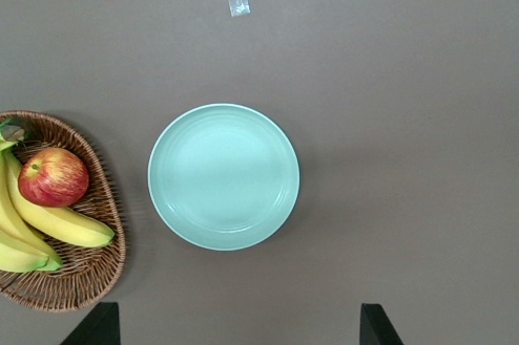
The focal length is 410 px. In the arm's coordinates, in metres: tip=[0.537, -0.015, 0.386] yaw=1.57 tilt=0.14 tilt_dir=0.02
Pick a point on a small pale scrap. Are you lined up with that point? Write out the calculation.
Small pale scrap: pixel (236, 1)
Spot straight below the gripper: (258, 141)
Error right in the image: about -0.023 m
Error up in the image: about 0.177 m
Image right, in the arm's axes = (cos(yaw), sin(yaw)) = (cos(1.57), sin(1.57)) = (0.001, 1.000)
Image up, in the arm's axes = (-sin(yaw), cos(yaw)) = (-1.000, 0.001)
Move = error right * image right + error up * image up = -0.023 * (0.001, 1.000) + 0.177 * (-1.000, 0.001) = (-0.177, -0.023) m
Goal = tip + move = (0.537, -0.015) + (-0.177, -0.023) = (0.360, -0.038) m
Length of the move = sqrt((-0.177)^2 + (-0.023)^2) = 0.178 m
Lined up (within 0.02 m)? 0.178 >= 0.02, so no
